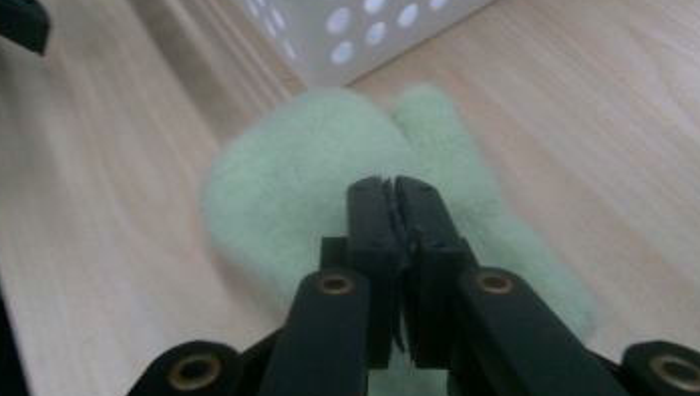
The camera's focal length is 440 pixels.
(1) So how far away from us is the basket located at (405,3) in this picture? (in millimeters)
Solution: Around 155 millimeters
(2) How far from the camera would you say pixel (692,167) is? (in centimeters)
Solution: Around 15.2 centimeters
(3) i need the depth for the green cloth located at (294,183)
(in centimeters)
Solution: Around 14.6 centimeters
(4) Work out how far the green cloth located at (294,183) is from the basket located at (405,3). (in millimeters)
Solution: Around 77 millimeters
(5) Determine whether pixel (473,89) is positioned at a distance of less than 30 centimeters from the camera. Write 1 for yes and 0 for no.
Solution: 1
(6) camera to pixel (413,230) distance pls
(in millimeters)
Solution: Around 83 millimeters
